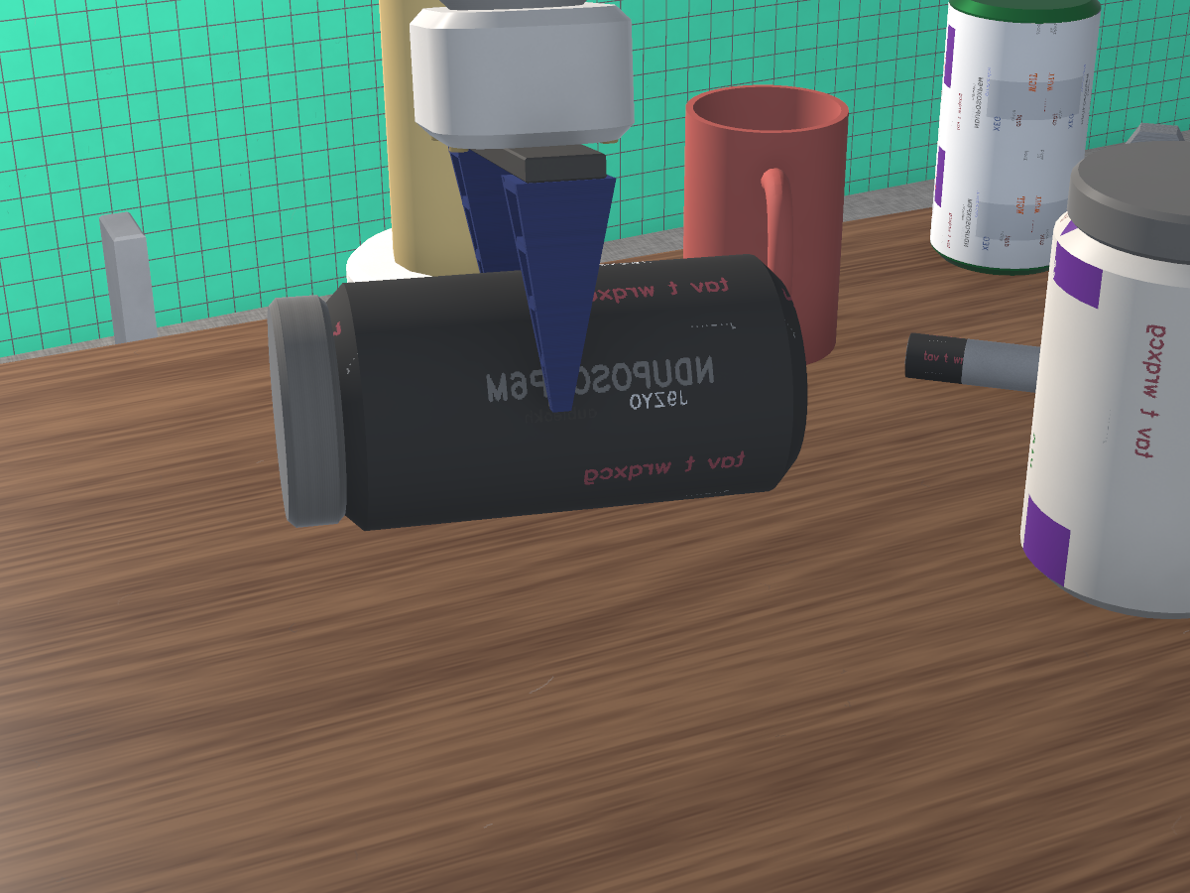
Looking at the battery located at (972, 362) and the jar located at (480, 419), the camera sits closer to the jar.
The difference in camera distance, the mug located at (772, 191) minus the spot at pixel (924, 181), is -2853 mm.
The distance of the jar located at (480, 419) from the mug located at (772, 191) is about 270 mm.
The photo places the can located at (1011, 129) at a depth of 838 mm.
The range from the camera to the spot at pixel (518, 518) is 672 mm.
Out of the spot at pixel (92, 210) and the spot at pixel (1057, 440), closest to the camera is the spot at pixel (1057, 440).
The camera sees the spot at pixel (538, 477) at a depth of 500 mm.
